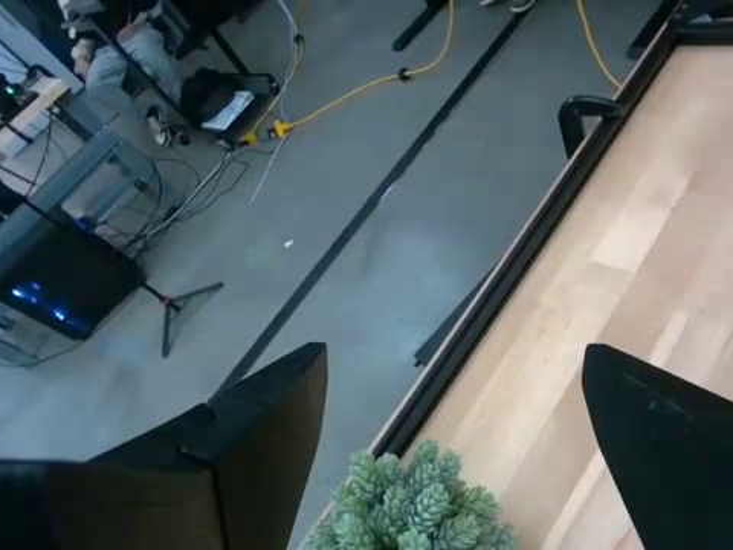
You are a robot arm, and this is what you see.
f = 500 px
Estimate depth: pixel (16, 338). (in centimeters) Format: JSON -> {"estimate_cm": 285.7}
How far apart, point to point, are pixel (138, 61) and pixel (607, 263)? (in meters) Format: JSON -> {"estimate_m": 3.401}
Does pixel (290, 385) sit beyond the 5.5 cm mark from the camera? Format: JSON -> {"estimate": true}
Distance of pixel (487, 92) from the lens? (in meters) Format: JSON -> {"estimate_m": 2.304}
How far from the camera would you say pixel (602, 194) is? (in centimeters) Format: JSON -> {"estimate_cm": 54.3}
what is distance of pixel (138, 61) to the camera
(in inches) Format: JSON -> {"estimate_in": 124.1}
